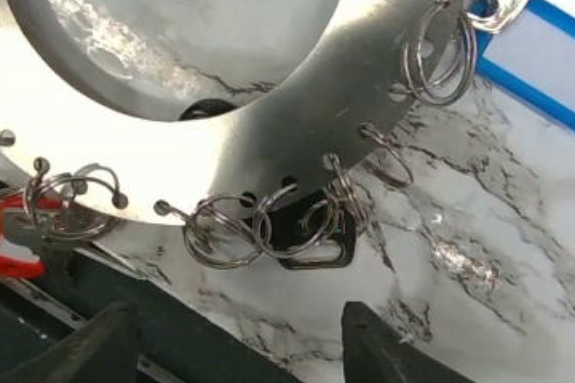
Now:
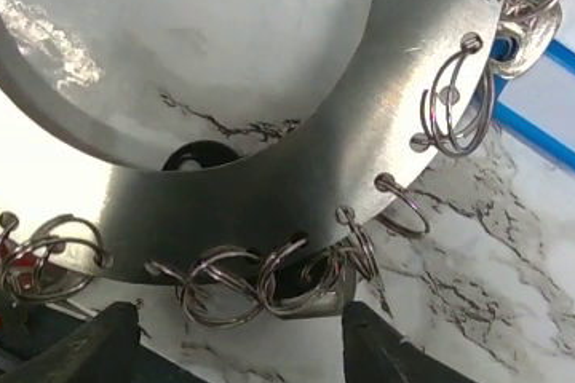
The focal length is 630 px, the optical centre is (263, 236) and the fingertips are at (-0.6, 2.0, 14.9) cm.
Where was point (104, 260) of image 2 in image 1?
[120, 202]
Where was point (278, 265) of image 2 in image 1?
[271, 207]
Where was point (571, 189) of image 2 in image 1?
[567, 145]
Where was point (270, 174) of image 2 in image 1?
[262, 123]
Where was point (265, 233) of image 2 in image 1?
[259, 178]
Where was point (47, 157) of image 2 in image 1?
[76, 113]
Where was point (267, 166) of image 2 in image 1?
[259, 115]
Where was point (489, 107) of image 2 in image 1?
[472, 61]
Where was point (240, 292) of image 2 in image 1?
[239, 233]
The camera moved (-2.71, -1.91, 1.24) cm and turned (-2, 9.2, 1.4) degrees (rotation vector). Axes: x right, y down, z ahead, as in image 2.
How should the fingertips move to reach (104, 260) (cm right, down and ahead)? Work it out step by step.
Same point in image 1: (120, 202)
Lens distortion: small
With the camera's turn undone = (120, 202) rotated by (2, -9.2, -1.4) degrees = (7, 182)
Parallax in x = 7 - 104 = -97 px
Pixels from centre = 7 - 263 = -256 px
Depth = (focal length * move right - pixels from centre * move ahead) / parallax = (630 * (-2.71) - (-256) * 1.24) / (-97) = (-1707.3 - (-317.44)) / (-97) = -1389.86 / (-97) = 14.3 cm
Right of the camera = (x - centre x) * depth / focal length = (104 - 263) * 14.3 / 630 = -3.6 cm
Down from the camera = (y - centre y) * depth / focal length = (260 - 236) * 14.3 / 630 = 0.5 cm
Offset = (right, down, depth) - fingertips = (-3.6, 0.5, 14.3) - (-0.6, 2.0, 14.9) = (-3.0, -1.5, -0.6) cm
Is that point where the fingertips would close? maybe
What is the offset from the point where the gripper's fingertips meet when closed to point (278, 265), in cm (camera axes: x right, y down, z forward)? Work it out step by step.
Same point in image 1: (271, 207)
Lens distortion: small
With the camera's turn undone = (271, 207) rotated by (2, -9.2, -1.4) degrees = (168, 185)
Parallax in x = 168 - 278 = -110 px
Pixels from centre = 168 - 263 = -95 px
Depth = (focal length * move right - pixels from centre * move ahead) / parallax = (630 * (-2.71) - (-95) * 1.24) / (-110) = (-1707.3 - (-117.8)) / (-110) = -1589.5 / (-110) = 14.4 cm
Right of the camera = (x - centre x) * depth / focal length = (278 - 263) * 14.4 / 630 = 0.3 cm
Down from the camera = (y - centre y) * depth / focal length = (265 - 236) * 14.4 / 630 = 0.7 cm
Offset = (right, down, depth) - fingertips = (0.3, 0.7, 14.4) - (-0.6, 2.0, 14.9) = (0.9, -1.3, -0.5) cm
Is that point where the fingertips would close? maybe
